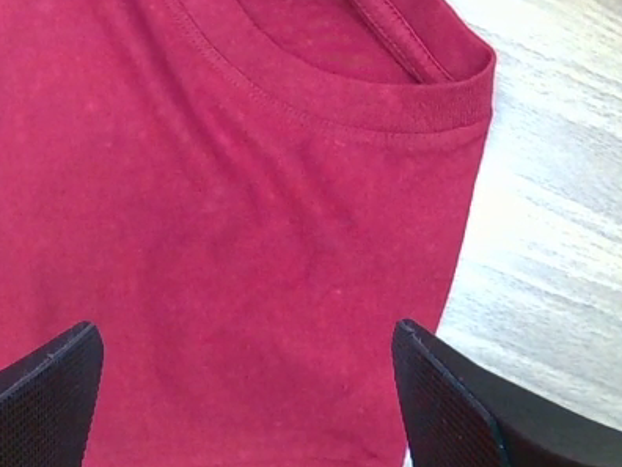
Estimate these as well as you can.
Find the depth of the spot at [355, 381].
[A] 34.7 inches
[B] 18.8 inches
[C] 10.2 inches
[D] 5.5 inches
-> [C]
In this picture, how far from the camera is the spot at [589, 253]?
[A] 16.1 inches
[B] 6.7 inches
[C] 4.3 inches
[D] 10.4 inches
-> [D]
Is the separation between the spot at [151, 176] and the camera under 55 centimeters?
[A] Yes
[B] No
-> [A]
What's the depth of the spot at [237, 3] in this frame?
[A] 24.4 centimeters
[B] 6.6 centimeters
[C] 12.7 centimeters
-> [A]
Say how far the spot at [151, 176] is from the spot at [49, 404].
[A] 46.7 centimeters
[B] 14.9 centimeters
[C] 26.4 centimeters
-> [B]
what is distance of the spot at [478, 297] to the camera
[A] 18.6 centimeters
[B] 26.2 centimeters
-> [B]
